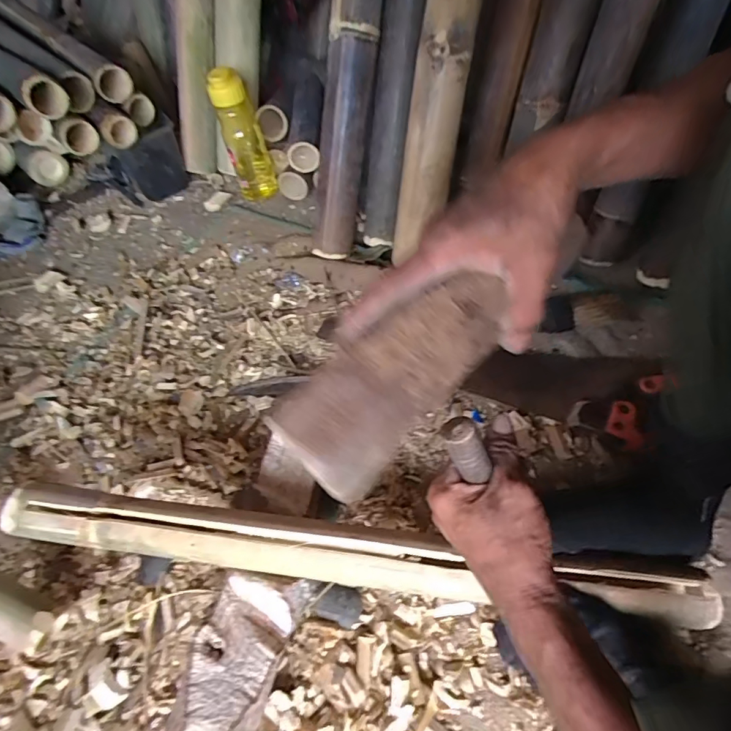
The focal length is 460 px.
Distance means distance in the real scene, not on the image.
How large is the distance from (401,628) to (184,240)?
700 mm

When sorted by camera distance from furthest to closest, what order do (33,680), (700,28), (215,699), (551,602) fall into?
(700,28), (33,680), (215,699), (551,602)

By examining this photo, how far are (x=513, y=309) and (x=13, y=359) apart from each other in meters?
0.726

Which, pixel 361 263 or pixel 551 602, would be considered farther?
pixel 361 263

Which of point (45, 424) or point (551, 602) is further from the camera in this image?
point (45, 424)

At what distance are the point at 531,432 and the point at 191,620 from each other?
43.2cm

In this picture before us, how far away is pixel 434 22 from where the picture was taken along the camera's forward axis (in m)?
0.555

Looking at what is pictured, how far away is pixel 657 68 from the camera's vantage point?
569 mm

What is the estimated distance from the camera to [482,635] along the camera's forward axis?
17.66 inches

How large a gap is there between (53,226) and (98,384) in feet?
1.326

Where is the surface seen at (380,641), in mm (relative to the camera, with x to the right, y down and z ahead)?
(14, 266, 448)

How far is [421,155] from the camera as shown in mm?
623

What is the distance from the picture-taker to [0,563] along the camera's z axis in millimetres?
512

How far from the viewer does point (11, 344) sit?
2.302 feet

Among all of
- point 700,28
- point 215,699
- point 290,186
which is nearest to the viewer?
point 215,699

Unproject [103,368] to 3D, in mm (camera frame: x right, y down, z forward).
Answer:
(-372, 5, 660)

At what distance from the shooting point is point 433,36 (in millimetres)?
562

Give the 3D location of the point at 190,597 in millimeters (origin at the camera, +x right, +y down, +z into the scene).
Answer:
(-182, 241, 483)

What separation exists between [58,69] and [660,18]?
819 millimetres

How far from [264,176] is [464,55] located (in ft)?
1.435

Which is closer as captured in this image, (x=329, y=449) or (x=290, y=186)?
(x=329, y=449)

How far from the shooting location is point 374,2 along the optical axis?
0.616 meters

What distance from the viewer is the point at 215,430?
59.9cm
